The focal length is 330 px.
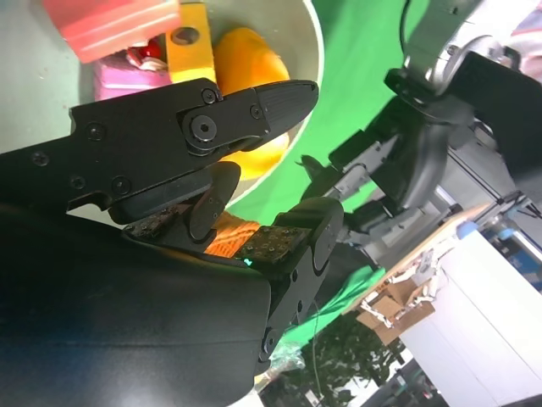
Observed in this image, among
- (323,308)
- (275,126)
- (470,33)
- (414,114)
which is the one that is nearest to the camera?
(275,126)

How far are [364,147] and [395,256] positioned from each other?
2018 millimetres

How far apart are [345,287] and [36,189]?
1156 mm

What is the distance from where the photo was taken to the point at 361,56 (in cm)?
37.2

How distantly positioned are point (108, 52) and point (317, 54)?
0.123 m

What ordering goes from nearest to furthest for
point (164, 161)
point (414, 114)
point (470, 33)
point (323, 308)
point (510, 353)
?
point (164, 161)
point (470, 33)
point (414, 114)
point (323, 308)
point (510, 353)

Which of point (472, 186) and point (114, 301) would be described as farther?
point (472, 186)

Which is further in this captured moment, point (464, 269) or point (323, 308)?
point (464, 269)

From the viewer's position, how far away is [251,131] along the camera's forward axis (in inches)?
3.63

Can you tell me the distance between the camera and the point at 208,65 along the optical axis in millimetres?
195

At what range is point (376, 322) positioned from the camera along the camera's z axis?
2279 mm

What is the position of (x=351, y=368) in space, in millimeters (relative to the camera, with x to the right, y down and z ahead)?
(975, 2091, 4130)

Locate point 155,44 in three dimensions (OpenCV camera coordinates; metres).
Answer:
(-0.077, -0.102, 0.210)

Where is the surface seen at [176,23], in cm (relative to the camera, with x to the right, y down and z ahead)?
(-5.8, -10.6, 19.2)

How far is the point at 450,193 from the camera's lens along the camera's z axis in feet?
7.035

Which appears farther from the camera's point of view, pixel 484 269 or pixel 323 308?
pixel 484 269

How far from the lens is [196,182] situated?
84 millimetres

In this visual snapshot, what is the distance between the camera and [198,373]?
0.064 m

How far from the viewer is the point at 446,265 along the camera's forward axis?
216.7 centimetres

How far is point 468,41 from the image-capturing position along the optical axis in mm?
215

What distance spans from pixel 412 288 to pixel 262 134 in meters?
2.347

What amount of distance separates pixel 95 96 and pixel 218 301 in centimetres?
22.7

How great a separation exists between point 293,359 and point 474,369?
6.077 ft
